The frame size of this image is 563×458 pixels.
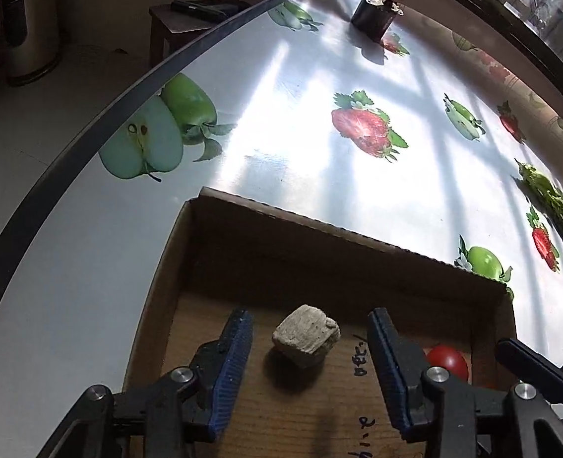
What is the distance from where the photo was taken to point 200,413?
0.223 ft

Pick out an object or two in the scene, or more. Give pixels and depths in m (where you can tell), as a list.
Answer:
- table [292,109]: 0.235 m
- cardboard box [222,248]: 0.157 m
- tomato [448,360]
- tan lumpy chunk [307,335]: 0.127 m

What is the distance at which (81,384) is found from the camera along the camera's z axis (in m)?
0.10

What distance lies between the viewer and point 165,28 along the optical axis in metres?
0.72

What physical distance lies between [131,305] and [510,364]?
19.7cm

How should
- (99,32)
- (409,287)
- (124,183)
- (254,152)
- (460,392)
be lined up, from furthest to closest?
(99,32) → (254,152) → (409,287) → (124,183) → (460,392)

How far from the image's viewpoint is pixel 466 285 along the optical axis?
0.16 m

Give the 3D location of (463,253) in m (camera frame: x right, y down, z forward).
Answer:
(0.146, 0.019, 0.214)

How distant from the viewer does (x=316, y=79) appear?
0.27m

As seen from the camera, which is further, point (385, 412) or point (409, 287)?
point (409, 287)

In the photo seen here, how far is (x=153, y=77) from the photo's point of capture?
185mm

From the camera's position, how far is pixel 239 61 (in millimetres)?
227

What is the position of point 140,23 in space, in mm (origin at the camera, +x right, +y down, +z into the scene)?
(-707, -982, 1108)

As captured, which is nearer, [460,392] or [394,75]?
[460,392]

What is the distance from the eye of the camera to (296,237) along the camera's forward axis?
146mm

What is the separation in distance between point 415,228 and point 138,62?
163.6 centimetres

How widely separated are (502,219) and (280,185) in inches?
9.32

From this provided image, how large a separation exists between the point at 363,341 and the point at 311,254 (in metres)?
0.06
